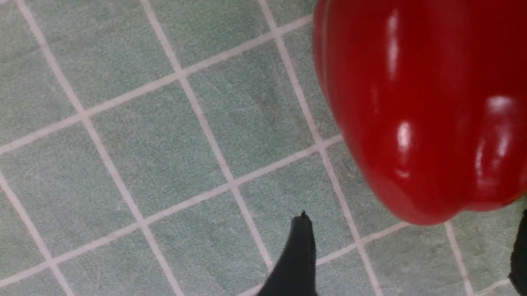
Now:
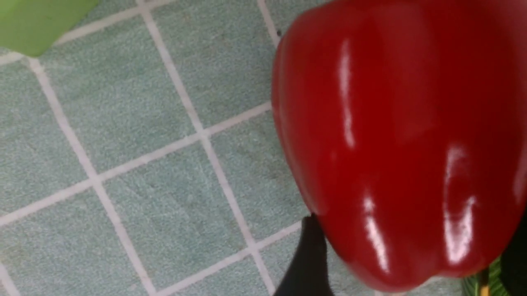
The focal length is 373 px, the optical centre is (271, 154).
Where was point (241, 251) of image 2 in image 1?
[310, 147]
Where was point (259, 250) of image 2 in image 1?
[326, 148]
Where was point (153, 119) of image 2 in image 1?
[232, 17]
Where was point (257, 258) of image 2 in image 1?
[323, 155]
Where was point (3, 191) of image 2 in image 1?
[103, 80]
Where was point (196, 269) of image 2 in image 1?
[268, 161]
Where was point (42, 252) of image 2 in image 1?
[137, 137]
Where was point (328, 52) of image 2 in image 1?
out of view
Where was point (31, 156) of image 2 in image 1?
[127, 48]
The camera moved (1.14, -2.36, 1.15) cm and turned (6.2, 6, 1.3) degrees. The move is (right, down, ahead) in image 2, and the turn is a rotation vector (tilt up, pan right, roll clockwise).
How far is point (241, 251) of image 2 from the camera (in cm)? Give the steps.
In image 1: (310, 147)
Lens distortion: small
Without the rotation = (310, 147) rotated by (-6.2, -6, -1.3) degrees = (271, 187)
Disparity in y = 187 - 251 = -64 px
Pixels from centre = 187 - 154 = 33 px
Depth = (focal length · move down - pixels from centre · move ahead) / disparity = (373 · (-2.36) - 33 · 1.15) / (-64) = (-880.28 - 37.95) / (-64) = -918.23 / (-64) = 14.3 cm
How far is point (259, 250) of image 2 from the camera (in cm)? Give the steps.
In image 1: (326, 148)
Lens distortion: small
Without the rotation = (326, 148) rotated by (-6.2, -6, -1.3) degrees = (287, 188)
Disparity in y = 188 - 250 = -62 px
Pixels from centre = 188 - 154 = 34 px
Depth = (focal length · move down - pixels from centre · move ahead) / disparity = (373 · (-2.36) - 34 · 1.15) / (-62) = (-880.28 - 39.1) / (-62) = -919.38 / (-62) = 14.8 cm
